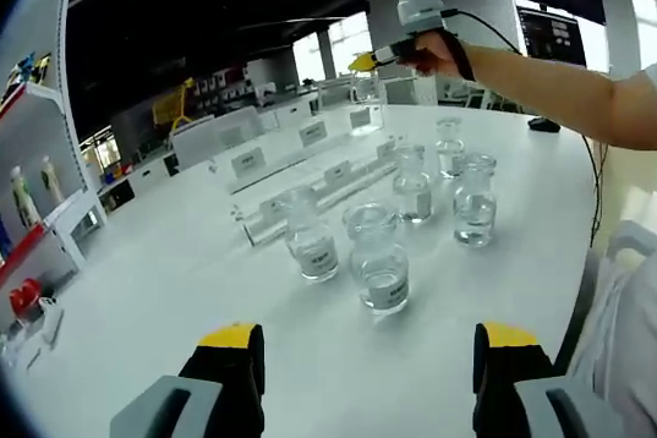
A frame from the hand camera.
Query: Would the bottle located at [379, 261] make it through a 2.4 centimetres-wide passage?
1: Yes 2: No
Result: 2: No
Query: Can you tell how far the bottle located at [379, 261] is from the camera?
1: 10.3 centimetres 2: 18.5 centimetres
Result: 2: 18.5 centimetres
